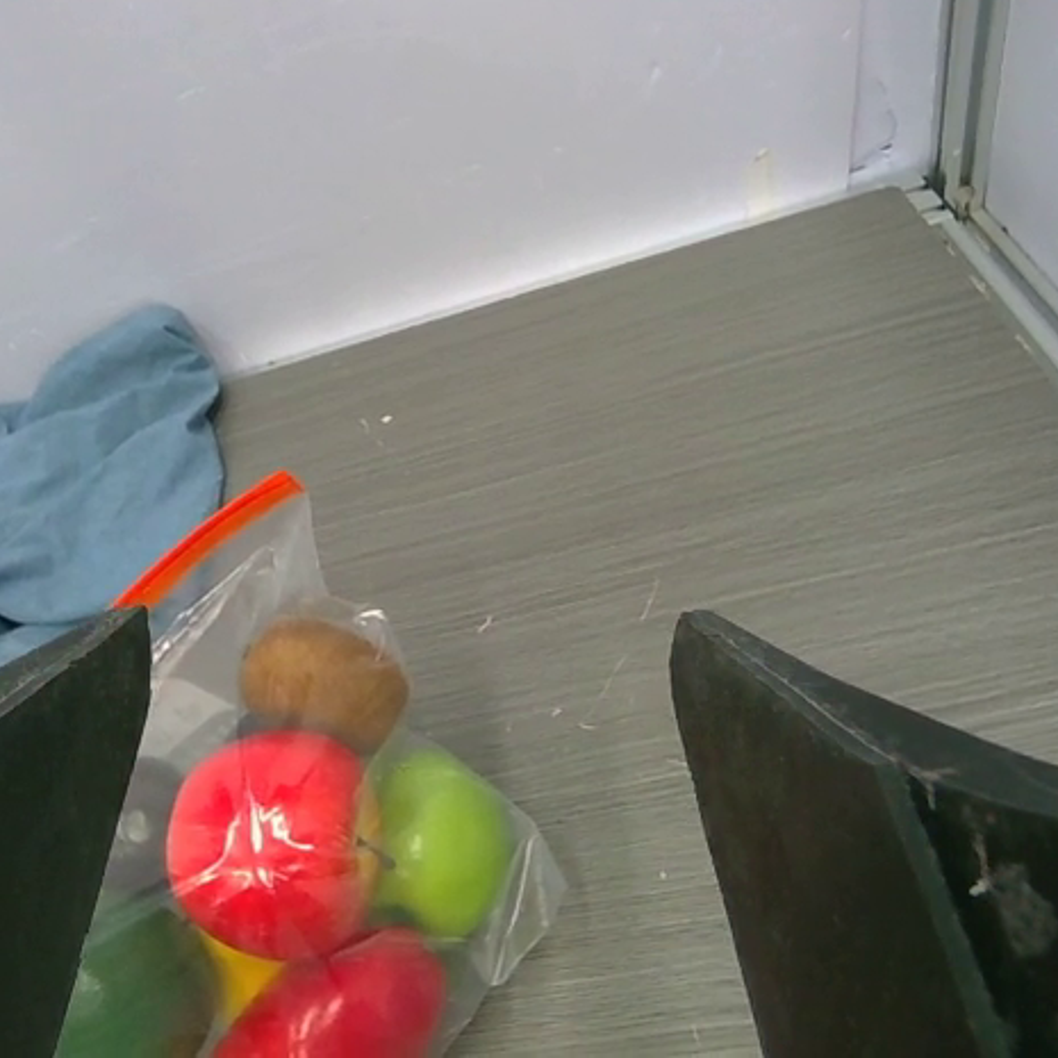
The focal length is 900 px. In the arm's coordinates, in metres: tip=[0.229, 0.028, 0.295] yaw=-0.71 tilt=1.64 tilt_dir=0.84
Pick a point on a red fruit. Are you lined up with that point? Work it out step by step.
Red fruit: pixel (365, 1002)
Where the gripper would land if lowered vertically: (665, 1052)
Gap right in the picture ≈ -0.094 m
Gap up in the picture ≈ 0.007 m
Picture right, in the arm's axes = (cos(yaw), sin(yaw)) = (cos(-0.71), sin(-0.71)) = (0.758, -0.652)
Picture up, in the arm's axes = (-sin(yaw), cos(yaw)) = (0.652, 0.758)
Move = gap right × picture right + gap up × picture up = -0.094 × (0.758, -0.652) + 0.007 × (0.652, 0.758) = (-0.067, 0.067) m
Target = tip + move = (0.229, 0.028) + (-0.067, 0.067) = (0.162, 0.095) m
Length of the move = √((-0.067)² + 0.067²) = 0.095 m
Lined up (within 0.02 m)? 0.095 ≥ 0.02, so no
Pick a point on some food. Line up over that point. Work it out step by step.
Food: pixel (312, 672)
Where the gripper would land if lowered vertically: (665, 1052)
Gap right in the picture ≈ -0.094 m
Gap up in the picture ≈ 0.108 m
Picture right, in the arm's axes = (cos(yaw), sin(yaw)) = (cos(-0.71), sin(-0.71)) = (0.758, -0.652)
Picture up, in the arm's axes = (-sin(yaw), cos(yaw)) = (0.652, 0.758)
Move = gap right × picture right + gap up × picture up = -0.094 × (0.758, -0.652) + 0.108 × (0.652, 0.758) = (-0.001, 0.143) m
Target = tip + move = (0.229, 0.028) + (-0.001, 0.143) = (0.228, 0.171) m
Length of the move = √((-0.001)² + 0.143²) = 0.143 m
Lined up already (within 0.02 m)? 0.143 ≥ 0.02, so no
